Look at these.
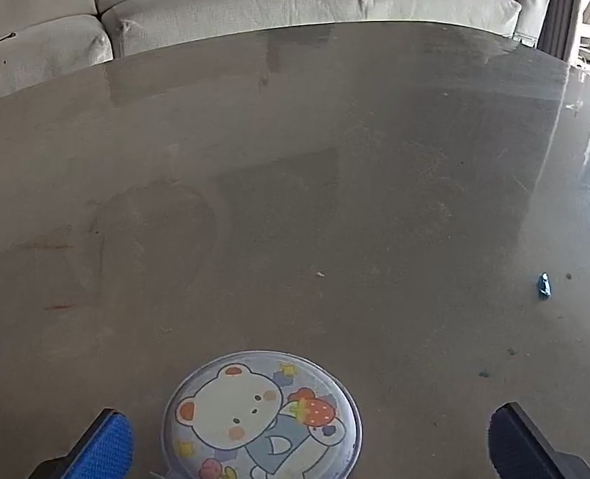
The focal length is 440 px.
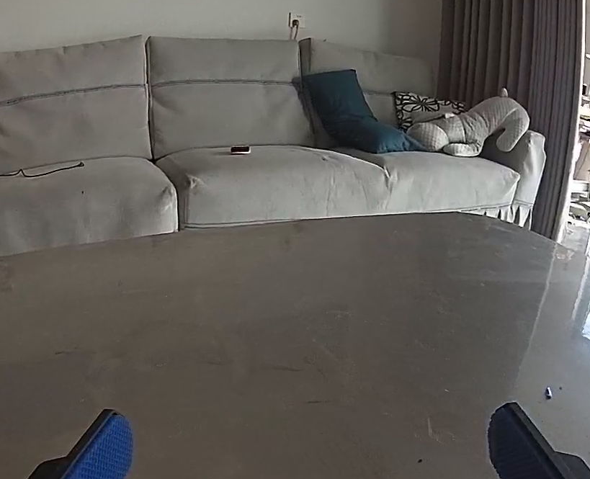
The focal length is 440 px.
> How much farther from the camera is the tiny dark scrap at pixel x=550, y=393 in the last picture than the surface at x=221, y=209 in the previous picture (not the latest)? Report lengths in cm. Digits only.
9.2
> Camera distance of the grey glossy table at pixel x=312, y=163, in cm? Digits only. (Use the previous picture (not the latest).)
26.1
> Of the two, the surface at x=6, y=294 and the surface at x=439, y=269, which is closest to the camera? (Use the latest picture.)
surface at x=6, y=294
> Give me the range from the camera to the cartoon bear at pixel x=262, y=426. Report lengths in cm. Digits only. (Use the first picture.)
10.8
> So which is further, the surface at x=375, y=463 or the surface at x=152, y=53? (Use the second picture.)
surface at x=152, y=53
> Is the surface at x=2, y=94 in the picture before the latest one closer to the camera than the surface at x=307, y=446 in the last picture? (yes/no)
no
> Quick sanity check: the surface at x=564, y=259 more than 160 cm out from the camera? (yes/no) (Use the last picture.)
no
